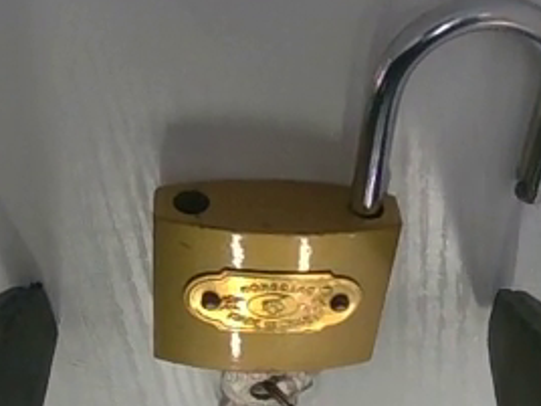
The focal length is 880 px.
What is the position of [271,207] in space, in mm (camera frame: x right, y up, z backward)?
(0, -1, -130)

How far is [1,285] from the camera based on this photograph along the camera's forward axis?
0.15 meters

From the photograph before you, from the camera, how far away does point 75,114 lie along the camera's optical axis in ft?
0.42

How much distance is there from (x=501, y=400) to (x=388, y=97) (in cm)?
5.3

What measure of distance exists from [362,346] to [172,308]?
0.03 meters

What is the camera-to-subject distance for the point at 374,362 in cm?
16.1

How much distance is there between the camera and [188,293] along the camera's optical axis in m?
0.13

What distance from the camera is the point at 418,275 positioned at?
14.8 centimetres

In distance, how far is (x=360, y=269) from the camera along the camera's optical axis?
0.432ft

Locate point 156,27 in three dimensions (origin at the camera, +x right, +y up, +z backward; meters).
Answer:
(-0.015, 0.024, -0.119)

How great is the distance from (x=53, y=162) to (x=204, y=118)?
2.4 cm

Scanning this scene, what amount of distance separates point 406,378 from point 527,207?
4.4cm

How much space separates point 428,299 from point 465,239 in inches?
0.58

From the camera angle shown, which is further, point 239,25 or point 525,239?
point 525,239

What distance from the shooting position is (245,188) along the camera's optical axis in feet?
0.44

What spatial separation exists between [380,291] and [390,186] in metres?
0.02

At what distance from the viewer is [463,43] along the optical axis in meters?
0.12

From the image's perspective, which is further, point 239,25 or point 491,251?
point 491,251

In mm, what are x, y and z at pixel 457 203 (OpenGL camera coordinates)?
(30, 0, -138)

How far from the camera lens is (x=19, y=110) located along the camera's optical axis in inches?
5.01
